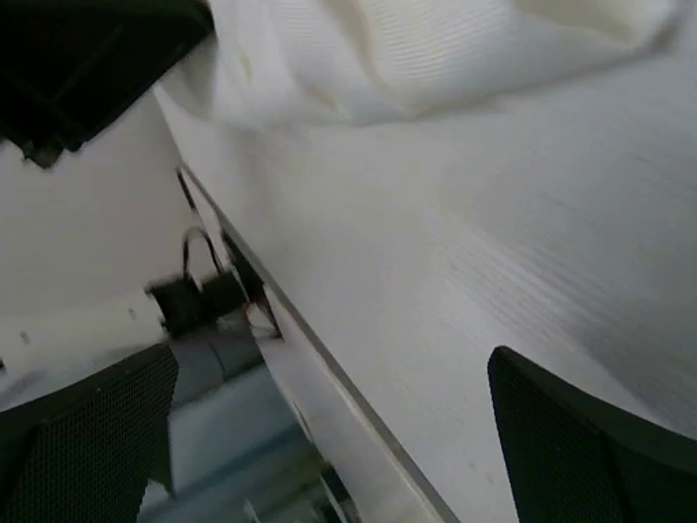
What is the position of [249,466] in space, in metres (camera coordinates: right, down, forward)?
(-0.890, 1.847, 4.738)

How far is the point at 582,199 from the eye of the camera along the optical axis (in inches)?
4.97

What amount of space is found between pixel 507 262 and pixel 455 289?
0.142 feet

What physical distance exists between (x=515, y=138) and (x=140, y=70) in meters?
0.19

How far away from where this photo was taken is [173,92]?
31.5 centimetres

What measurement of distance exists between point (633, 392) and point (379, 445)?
0.36m

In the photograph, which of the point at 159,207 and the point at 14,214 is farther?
the point at 159,207

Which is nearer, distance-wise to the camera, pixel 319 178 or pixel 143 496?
pixel 143 496

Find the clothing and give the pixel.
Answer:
[436, 28]

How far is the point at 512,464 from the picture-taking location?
125mm

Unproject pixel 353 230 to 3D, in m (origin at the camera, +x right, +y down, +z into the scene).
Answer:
(0.003, -0.016, 0.284)

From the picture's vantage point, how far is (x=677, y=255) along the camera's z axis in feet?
0.36

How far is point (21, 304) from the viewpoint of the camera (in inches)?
38.31

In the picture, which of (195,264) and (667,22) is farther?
(195,264)

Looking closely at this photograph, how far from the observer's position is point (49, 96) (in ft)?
0.81

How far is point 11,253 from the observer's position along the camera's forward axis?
91.9 cm

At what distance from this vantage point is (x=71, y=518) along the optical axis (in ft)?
0.30

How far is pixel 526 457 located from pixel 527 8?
0.09m
